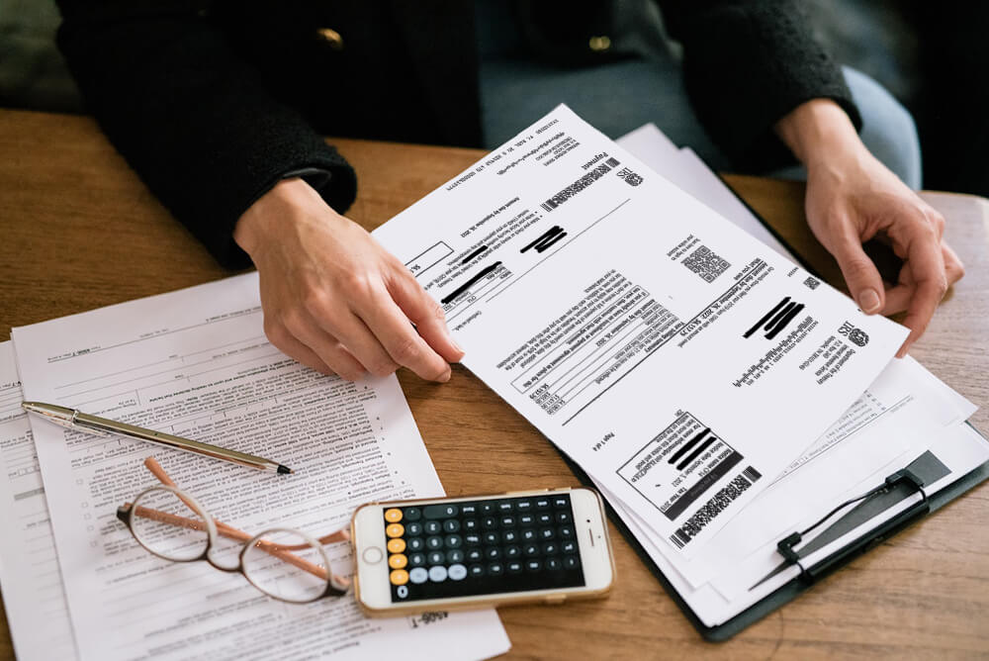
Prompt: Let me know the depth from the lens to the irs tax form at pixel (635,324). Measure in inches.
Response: 21.4 in

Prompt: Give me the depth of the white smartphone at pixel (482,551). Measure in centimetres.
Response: 48.2 cm

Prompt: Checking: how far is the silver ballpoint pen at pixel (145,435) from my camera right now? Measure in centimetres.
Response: 51.3 cm

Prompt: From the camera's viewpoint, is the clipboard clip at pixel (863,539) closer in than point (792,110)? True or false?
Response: true

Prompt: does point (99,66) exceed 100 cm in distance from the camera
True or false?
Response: false

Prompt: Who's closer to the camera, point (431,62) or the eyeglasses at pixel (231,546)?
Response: the eyeglasses at pixel (231,546)

